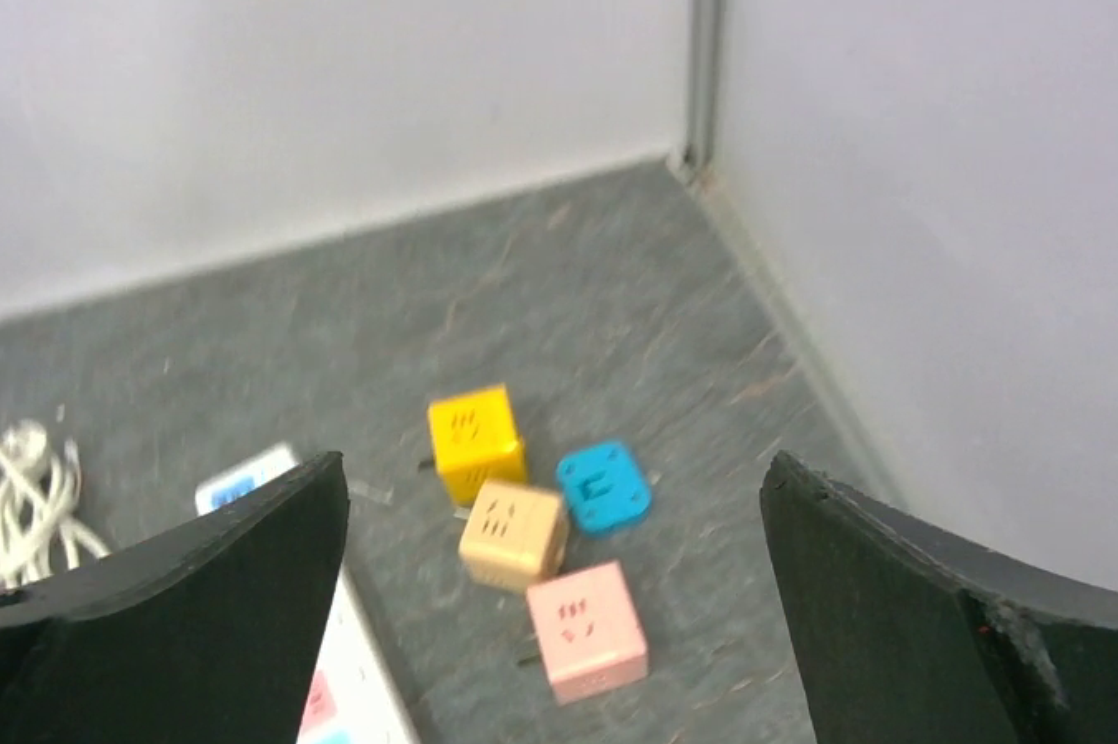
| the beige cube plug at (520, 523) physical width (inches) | 2.7 |
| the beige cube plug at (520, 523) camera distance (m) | 0.463 |
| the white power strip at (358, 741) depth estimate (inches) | 16.5 |
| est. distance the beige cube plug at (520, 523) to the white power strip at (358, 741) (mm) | 159 |
